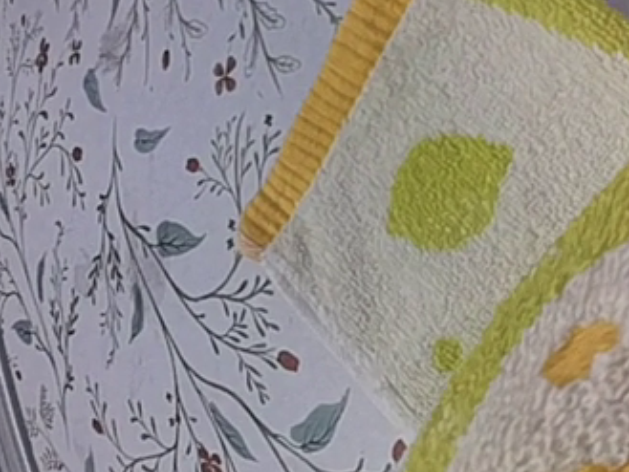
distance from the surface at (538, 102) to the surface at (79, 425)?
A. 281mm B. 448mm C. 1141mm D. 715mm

A

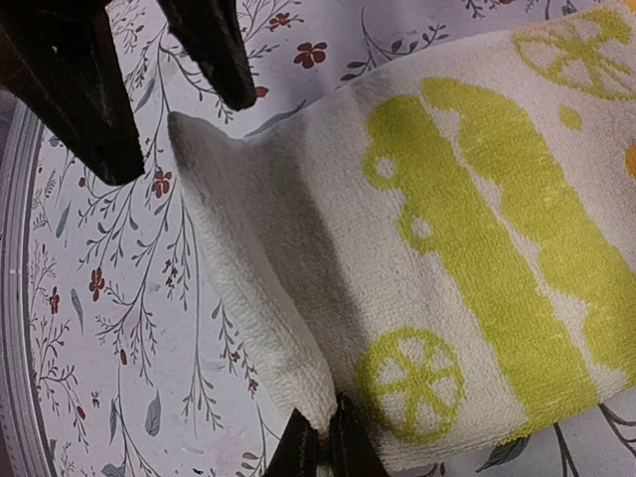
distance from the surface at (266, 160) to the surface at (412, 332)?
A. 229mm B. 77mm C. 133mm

B

